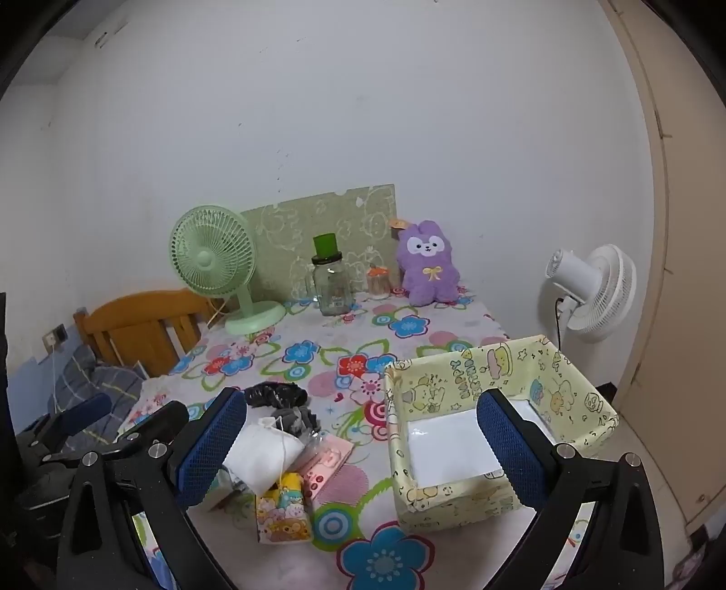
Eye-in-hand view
**How far is pixel (527, 218) from where the picture was taken in mm? No need to be exact. Digits only.**
679

**Which is further off, pixel (454, 464) or pixel (417, 135)?**
pixel (417, 135)

**From this vantage point, how far off is pixel (559, 204) in mm? No need to be exact. Digits only.**
648

**What is the depth value of pixel (502, 173) in mm? No need to be exact. Digits only.**
633

